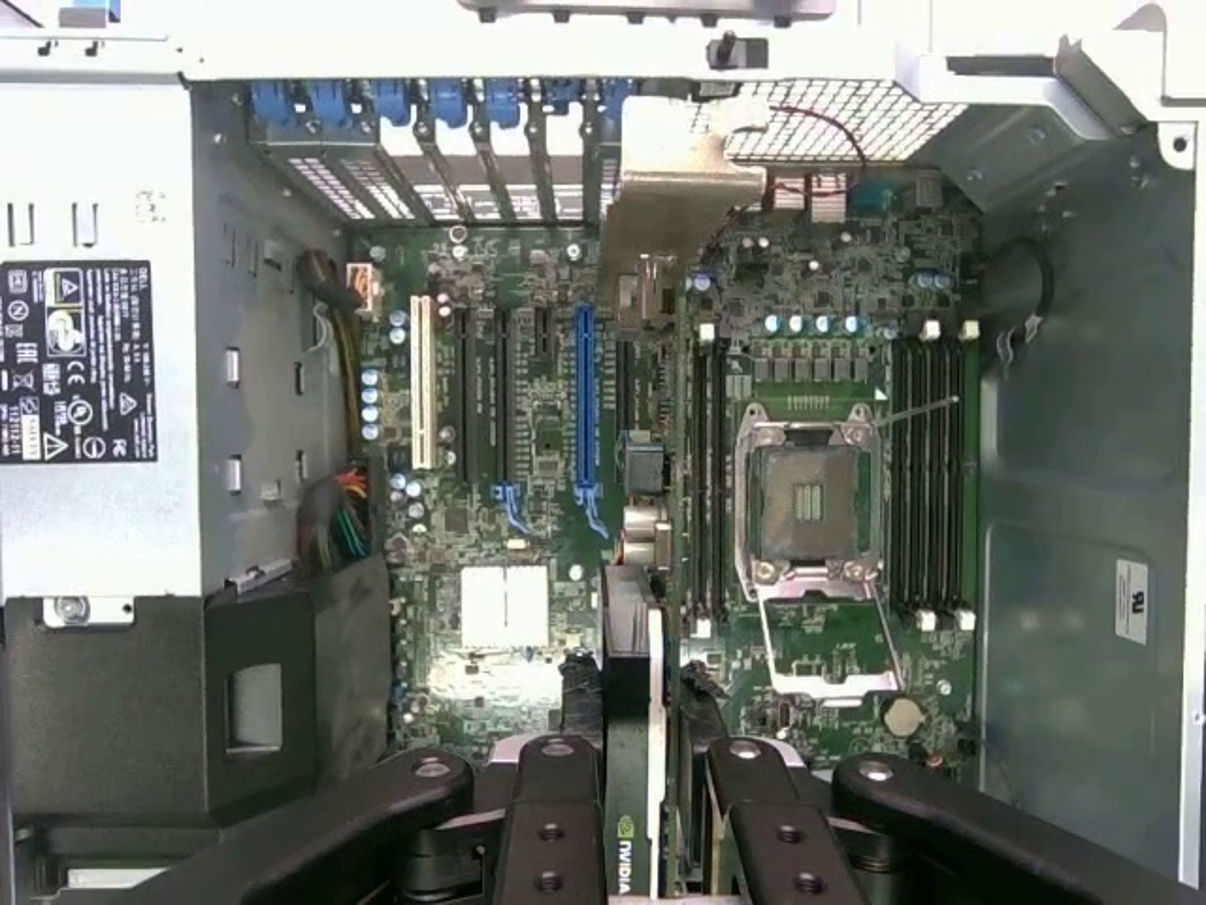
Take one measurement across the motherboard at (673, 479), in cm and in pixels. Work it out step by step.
Physical size ≈ 30.4 cm
Edges: (389, 479), (975, 479)
Size in pixels = 975 - 389 = 586 px
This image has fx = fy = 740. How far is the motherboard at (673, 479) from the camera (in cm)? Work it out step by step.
Depth = focal length * physical size / size in pixels = 740 * 30.4 / 586 = 38.4 cm
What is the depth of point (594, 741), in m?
0.116
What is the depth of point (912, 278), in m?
0.382
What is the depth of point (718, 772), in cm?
10.0
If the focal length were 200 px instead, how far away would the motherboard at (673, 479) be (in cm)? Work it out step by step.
Depth = focal length * physical size / size in pixels = 200 * 30.4 / 586 = 10.4 cm
